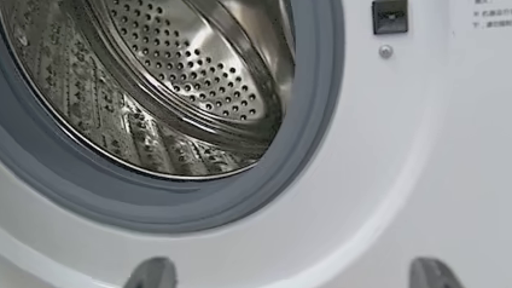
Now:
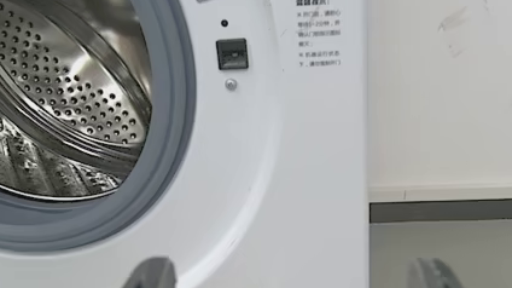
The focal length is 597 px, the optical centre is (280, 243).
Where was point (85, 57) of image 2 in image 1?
[206, 30]
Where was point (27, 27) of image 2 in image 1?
[149, 0]
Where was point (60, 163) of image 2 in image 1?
[180, 141]
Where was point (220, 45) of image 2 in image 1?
[376, 6]
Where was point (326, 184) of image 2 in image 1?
[492, 166]
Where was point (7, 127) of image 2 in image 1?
[128, 103]
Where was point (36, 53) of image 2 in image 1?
[158, 27]
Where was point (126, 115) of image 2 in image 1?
[245, 90]
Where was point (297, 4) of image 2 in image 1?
out of view
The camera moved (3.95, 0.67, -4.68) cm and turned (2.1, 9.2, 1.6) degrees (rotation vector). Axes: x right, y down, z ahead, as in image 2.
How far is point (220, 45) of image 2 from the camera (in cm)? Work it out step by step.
In image 1: (376, 6)
Lens distortion: small
With the camera's turn undone = (376, 6) rotated by (-2.1, -9.2, -1.6) degrees = (273, 32)
Shift in x = 273 - 220 = 53 px
Pixels from centre = 273 - 280 = -7 px
Depth = (focal length * move right - pixels from centre * move ahead) / shift = (597 * 3.95 - (-7) * (-4.68)) / 53 = (2358.15 - 32.76) / 53 = 2325.39 / 53 = 43.9 cm
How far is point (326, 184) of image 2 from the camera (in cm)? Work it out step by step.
In image 1: (492, 166)
Lens distortion: small
With the camera's turn undone = (492, 166) rotated by (-2.1, -9.2, -1.6) degrees = (387, 187)
Shift in x = 387 - 326 = 61 px
Pixels from centre = 387 - 280 = 107 px
Depth = (focal length * move right - pixels from centre * move ahead) / shift = (597 * 3.95 - 107 * (-4.68)) / 61 = (2358.15 - (-500.76)) / 61 = 2858.91 / 61 = 46.9 cm
